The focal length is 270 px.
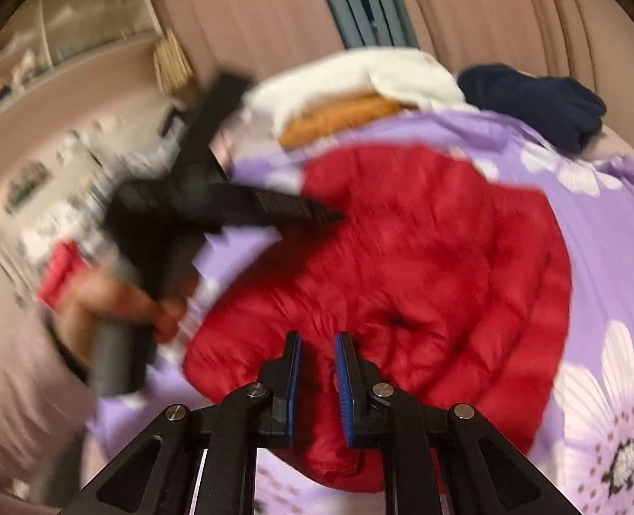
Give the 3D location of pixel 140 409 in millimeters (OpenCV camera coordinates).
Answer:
(-213, 179, 228)

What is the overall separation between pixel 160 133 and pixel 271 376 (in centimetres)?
161.2

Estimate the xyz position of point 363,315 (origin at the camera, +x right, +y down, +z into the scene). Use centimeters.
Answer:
(2.2, 2.8, 12.4)

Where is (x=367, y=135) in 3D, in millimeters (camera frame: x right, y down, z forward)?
(112, -273, 539)

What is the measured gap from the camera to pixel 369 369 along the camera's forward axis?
3.56 inches

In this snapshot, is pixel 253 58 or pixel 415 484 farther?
pixel 253 58

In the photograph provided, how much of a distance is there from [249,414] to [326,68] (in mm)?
738

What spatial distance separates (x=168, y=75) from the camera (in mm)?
1258

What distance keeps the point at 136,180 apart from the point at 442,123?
54.0 cm

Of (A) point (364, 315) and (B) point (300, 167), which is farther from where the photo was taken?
(B) point (300, 167)

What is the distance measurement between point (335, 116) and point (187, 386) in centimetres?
59.8

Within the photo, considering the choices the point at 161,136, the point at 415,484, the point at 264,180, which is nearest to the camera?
the point at 415,484

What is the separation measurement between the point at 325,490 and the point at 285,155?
0.700 meters

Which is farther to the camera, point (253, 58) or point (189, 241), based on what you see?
point (253, 58)

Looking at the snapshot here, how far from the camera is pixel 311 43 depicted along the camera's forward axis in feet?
3.482

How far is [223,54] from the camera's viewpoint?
1221 millimetres

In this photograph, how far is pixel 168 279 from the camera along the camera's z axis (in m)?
0.134

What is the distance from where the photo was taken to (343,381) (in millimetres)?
84

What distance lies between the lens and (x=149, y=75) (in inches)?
49.40

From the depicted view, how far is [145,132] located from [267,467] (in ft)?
5.300

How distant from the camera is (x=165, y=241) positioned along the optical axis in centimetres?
12.9

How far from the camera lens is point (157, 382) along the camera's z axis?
0.255 m

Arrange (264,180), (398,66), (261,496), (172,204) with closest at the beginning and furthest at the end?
(172,204) → (261,496) → (398,66) → (264,180)
